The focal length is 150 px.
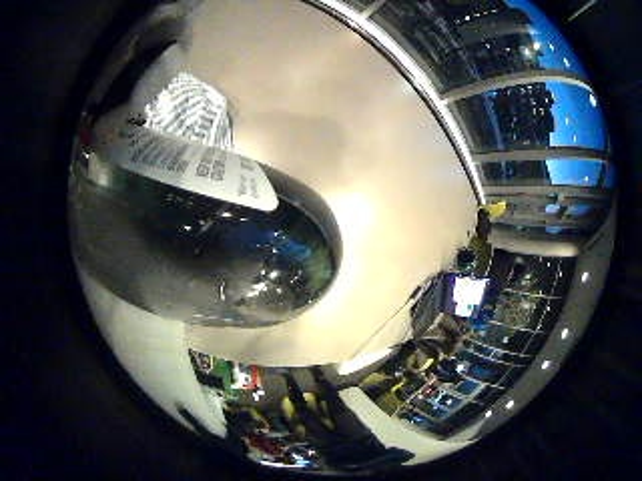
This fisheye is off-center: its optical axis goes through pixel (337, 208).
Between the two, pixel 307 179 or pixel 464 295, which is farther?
pixel 464 295

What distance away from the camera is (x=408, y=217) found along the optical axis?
421 mm

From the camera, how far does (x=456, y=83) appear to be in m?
1.36

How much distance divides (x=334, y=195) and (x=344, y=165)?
6.6 cm

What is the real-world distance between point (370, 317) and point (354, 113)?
541 millimetres

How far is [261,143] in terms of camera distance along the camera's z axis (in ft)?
0.73

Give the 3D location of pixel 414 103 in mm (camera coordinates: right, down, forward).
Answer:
(255, -352, 450)

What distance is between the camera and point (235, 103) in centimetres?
19.0

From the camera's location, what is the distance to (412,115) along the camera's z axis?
43.9cm

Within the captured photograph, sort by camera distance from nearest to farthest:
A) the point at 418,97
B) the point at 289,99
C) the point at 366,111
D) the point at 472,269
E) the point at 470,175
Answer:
the point at 289,99 → the point at 366,111 → the point at 418,97 → the point at 472,269 → the point at 470,175

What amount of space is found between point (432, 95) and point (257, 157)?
1.87 metres

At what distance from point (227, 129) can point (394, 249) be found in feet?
1.48

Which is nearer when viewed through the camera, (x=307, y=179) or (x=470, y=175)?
(x=307, y=179)

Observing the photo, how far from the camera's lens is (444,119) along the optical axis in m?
1.38

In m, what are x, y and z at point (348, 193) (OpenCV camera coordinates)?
(0.010, -0.016, 0.312)

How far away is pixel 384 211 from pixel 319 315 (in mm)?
290

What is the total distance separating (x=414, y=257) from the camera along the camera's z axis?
0.45m

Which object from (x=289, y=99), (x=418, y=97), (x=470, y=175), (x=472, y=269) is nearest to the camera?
(x=289, y=99)

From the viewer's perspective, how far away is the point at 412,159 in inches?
16.87

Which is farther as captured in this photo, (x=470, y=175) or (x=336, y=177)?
(x=470, y=175)

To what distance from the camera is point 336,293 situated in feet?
0.99

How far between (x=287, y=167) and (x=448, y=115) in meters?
2.13

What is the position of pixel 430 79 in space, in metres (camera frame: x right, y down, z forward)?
(1.069, -1.502, 1.342)
